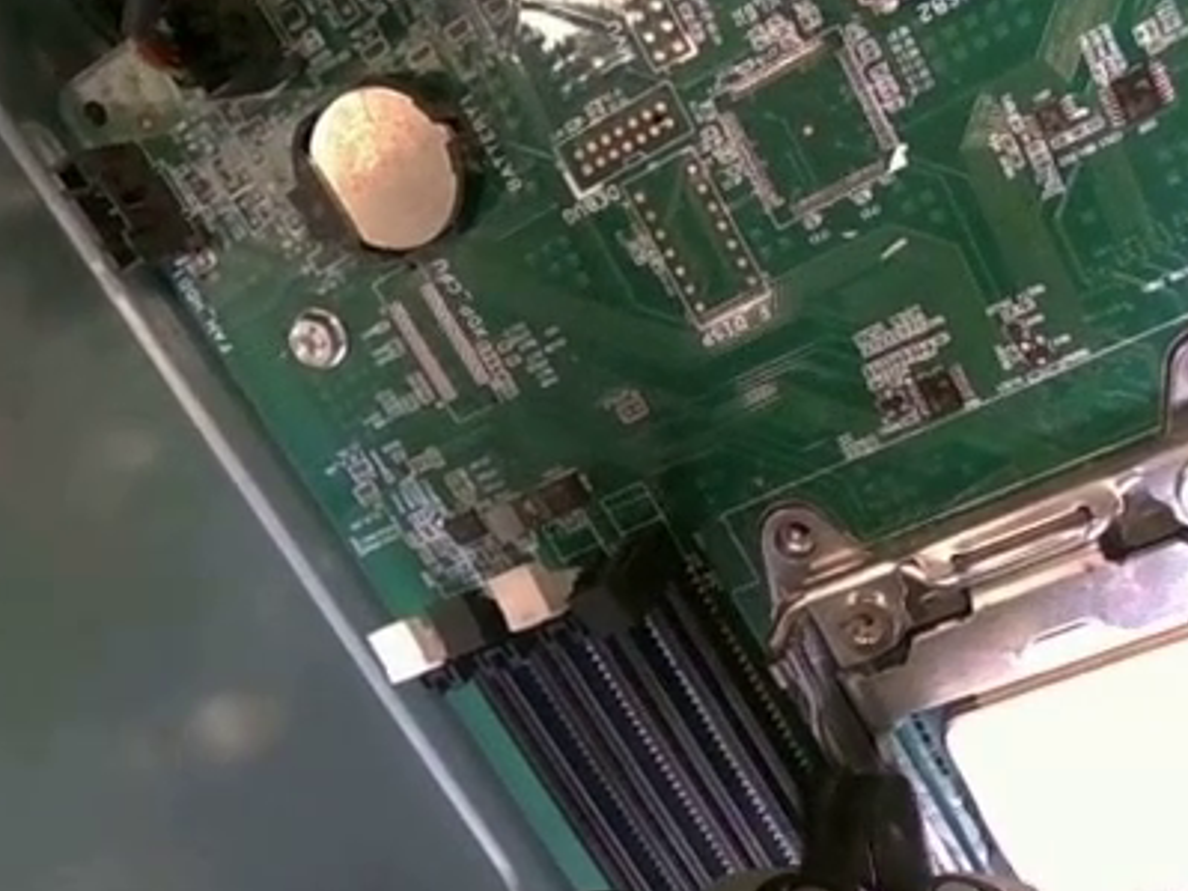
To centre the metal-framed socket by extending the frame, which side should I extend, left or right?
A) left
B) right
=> B) right
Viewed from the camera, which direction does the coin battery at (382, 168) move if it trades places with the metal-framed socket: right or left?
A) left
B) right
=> B) right
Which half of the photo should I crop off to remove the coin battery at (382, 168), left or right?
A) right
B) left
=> B) left
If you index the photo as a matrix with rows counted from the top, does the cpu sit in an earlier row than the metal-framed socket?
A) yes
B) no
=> B) no
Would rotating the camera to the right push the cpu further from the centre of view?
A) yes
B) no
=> B) no
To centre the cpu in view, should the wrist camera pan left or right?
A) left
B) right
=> B) right
